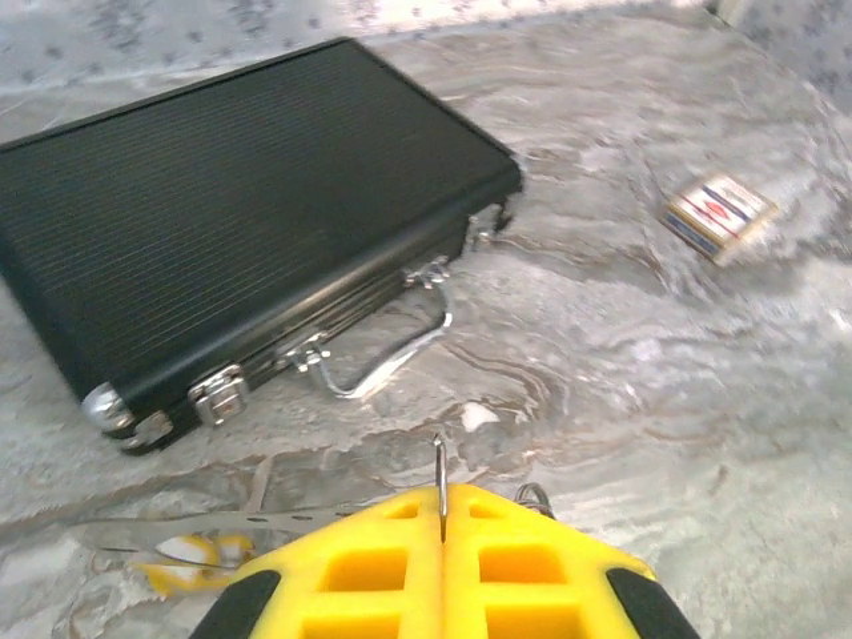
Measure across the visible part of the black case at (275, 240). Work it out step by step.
Actual size: about 28.9 cm
Opposite edges: (29, 318), (517, 164)
Apparent size = sqrt((517 - 29)^2 + (318 - 164)^2) = 512 px
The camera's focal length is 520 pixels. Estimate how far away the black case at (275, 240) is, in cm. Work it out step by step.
Distance from the camera = focal length * actual size / apparent size = 520 * 28.9 / 512 = 29.4 cm
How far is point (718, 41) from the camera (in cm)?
64.8
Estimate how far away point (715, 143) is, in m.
0.52
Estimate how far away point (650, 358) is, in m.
0.35
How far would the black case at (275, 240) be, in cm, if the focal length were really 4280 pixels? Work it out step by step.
Distance from the camera = focal length * actual size / apparent size = 4280 * 28.9 / 512 = 241.6 cm
